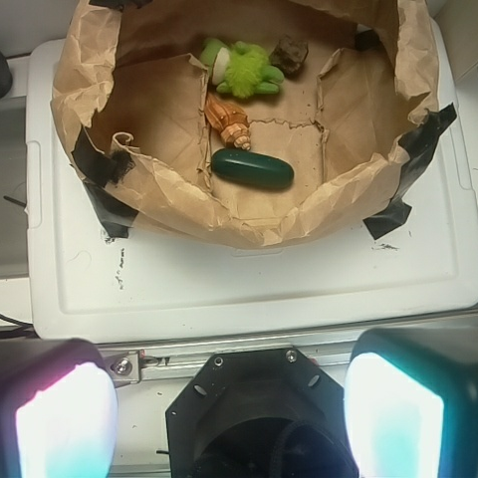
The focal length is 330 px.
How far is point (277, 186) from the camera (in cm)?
28.6
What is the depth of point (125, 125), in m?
0.30
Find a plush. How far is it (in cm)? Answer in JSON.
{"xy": [243, 68], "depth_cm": 27.5}
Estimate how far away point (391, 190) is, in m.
0.18
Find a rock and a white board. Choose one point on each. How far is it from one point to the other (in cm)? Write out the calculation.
Rock: pixel (290, 53), depth ≈ 27.7 cm
White board: pixel (262, 285), depth ≈ 28.5 cm
Difference across the image ≈ 20.2 cm
Depth difference = 28.5 - 27.7 = 0.8 cm
Straight-line distance = √(difference across the image² + depth difference²) = √(20.2² + 0.8²) = 20.2 cm
